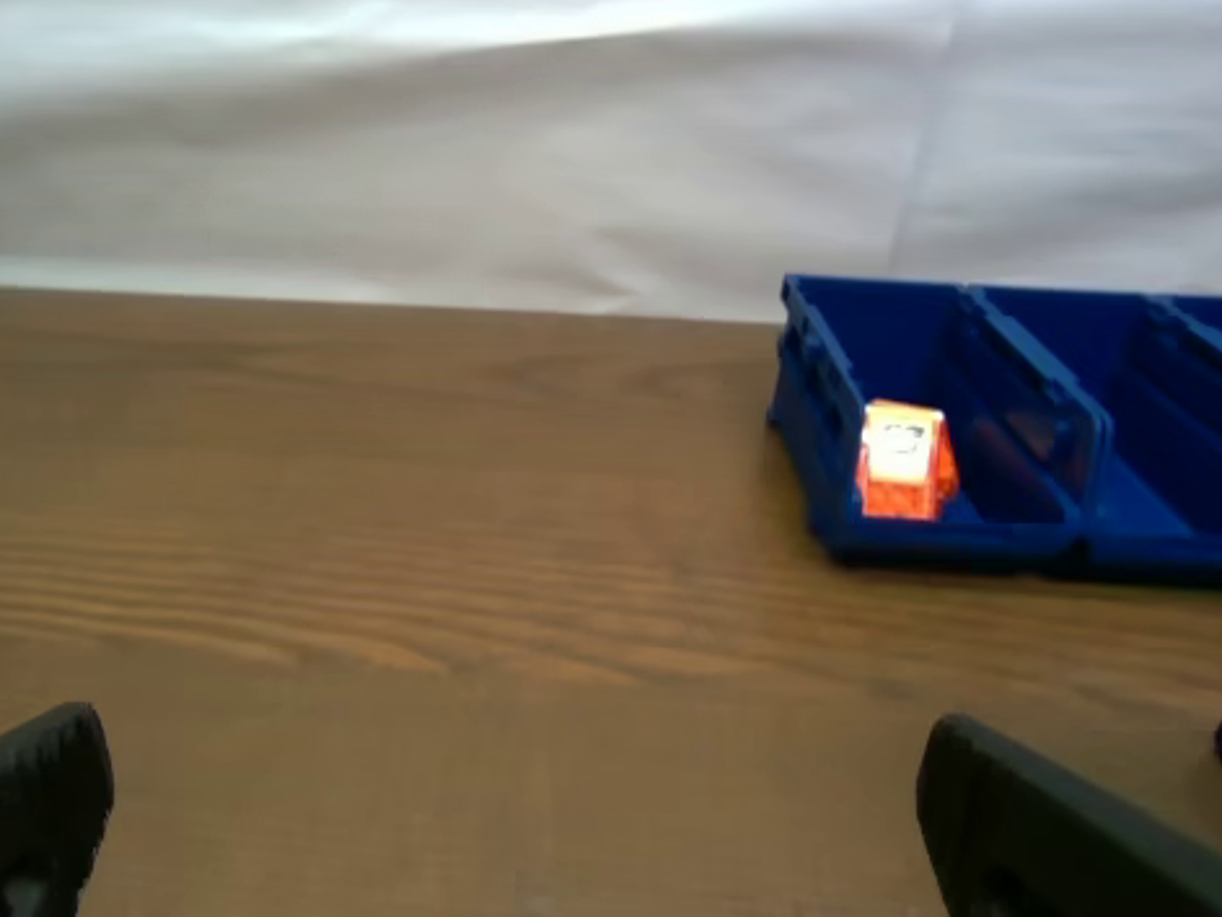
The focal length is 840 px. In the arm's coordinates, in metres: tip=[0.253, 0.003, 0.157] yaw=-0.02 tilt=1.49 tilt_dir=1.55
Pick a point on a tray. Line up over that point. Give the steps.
Tray: at (1034, 477)
Going straight down, the gripper lands: below the picture
Offset right in the picture: about 0.224 m
Offset up in the picture: about 0.258 m
Picture right, in the arm's axes = (cos(yaw), sin(yaw)) = (cos(-0.02), sin(-0.02)) = (1.000, -0.020)
Picture up, in the arm's axes = (-sin(yaw), cos(yaw)) = (0.020, 1.000)
Move = offset right * picture right + offset up * picture up = 0.224 * (1.000, -0.020) + 0.258 * (0.020, 1.000) = (0.229, 0.254) m
Goal = tip + move = (0.253, 0.003) + (0.229, 0.254) = (0.482, 0.257) m
Length of the move = sqrt(0.229^2 + 0.254^2) = 0.342 m
Already lined up (within 0.02 m)? 0.342 >= 0.02, so no
